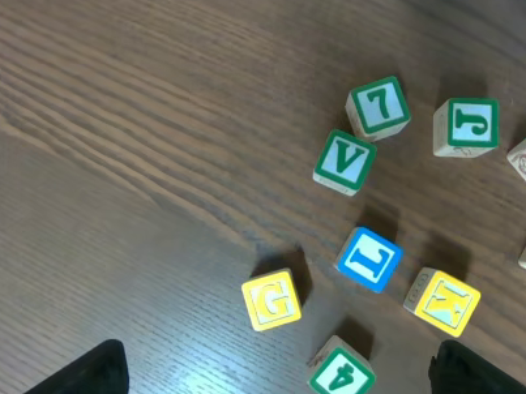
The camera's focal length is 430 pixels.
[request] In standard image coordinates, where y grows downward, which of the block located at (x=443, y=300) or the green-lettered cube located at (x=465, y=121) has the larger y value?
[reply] the block
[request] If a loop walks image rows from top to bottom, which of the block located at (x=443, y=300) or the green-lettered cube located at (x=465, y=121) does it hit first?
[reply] the green-lettered cube
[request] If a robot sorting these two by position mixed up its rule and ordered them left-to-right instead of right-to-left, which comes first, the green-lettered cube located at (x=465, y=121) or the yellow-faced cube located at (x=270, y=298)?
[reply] the yellow-faced cube
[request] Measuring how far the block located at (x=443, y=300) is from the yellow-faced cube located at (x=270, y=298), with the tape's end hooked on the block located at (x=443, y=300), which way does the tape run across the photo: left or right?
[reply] left
